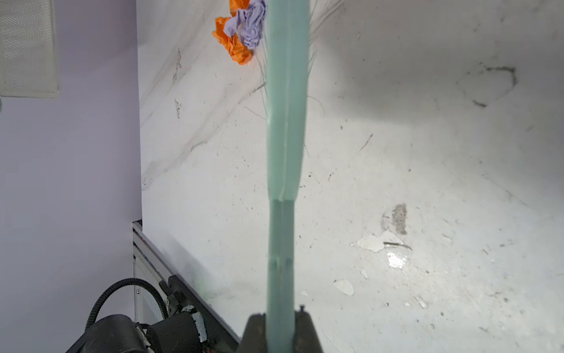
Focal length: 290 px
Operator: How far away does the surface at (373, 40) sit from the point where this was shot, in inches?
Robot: About 7.4 in.
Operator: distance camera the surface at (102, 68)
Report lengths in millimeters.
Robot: About 528 mm.
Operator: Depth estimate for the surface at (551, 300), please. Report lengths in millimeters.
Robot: About 140 mm.
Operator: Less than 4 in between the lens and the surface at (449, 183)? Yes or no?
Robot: No.
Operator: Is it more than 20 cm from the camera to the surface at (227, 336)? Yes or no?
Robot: Yes.
